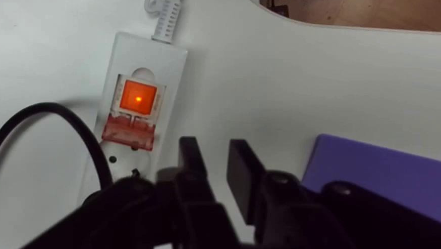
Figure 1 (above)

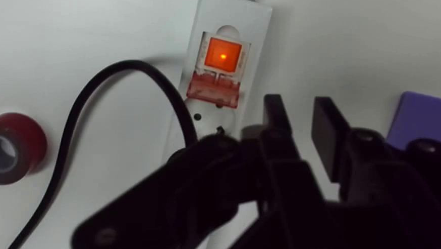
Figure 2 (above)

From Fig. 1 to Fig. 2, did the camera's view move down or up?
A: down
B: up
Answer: A
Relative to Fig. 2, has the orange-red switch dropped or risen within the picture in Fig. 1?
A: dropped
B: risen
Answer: A
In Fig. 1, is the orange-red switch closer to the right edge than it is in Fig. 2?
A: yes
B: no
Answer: B
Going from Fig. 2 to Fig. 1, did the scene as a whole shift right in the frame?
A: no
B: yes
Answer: A
